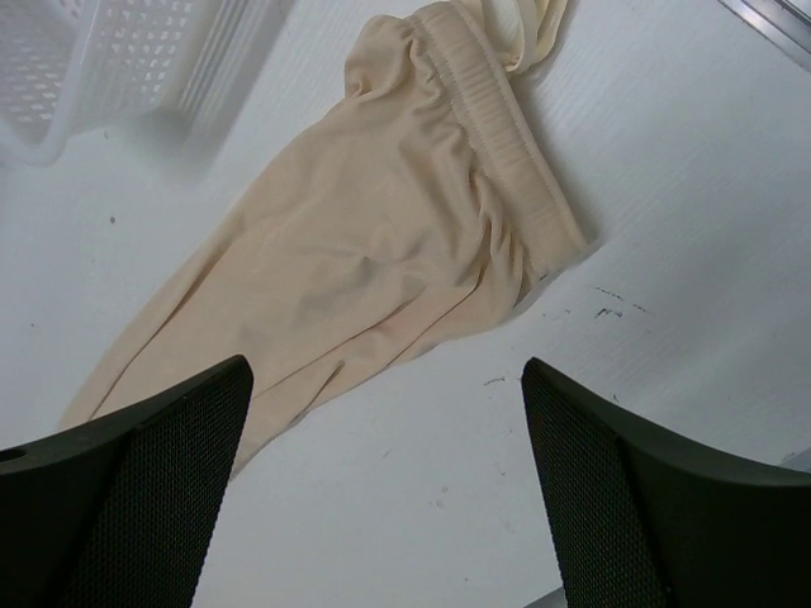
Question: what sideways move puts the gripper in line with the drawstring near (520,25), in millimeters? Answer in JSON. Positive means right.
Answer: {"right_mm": 67}

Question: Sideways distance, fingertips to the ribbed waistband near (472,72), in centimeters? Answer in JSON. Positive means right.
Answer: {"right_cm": 3.9}

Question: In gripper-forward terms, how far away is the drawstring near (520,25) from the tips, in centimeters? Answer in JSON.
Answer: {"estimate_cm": 20.9}

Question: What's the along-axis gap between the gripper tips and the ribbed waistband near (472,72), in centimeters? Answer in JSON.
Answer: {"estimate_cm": 17.3}

